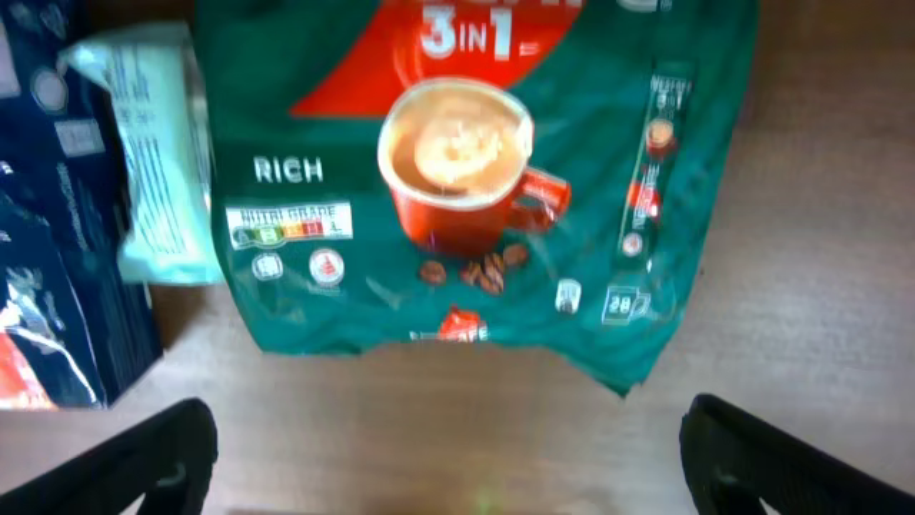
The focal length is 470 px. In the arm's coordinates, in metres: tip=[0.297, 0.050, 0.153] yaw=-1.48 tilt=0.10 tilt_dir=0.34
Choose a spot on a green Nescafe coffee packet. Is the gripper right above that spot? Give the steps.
Green Nescafe coffee packet: at (472, 148)
Going straight down, the gripper lands at: (463, 252)
Gap right in the picture ≈ 0.003 m
Gap up in the picture ≈ 0.043 m
Picture right, in the arm's axes = (cos(yaw), sin(yaw)) = (cos(-1.48), sin(-1.48)) = (0.091, -0.996)
Picture up, in the arm's axes = (-sin(yaw), cos(yaw)) = (0.996, 0.091)
Move = gap right * picture right + gap up * picture up = 0.003 * (0.091, -0.996) + 0.043 * (0.996, 0.091) = (0.043, 0.001) m
Goal = tip + move = (0.297, 0.050) + (0.043, 0.001) = (0.340, 0.051) m
Length of the move = sqrt(0.043^2 + 0.001^2) = 0.043 m
Lined up (within 0.02 m)? 0.043 >= 0.02, so no
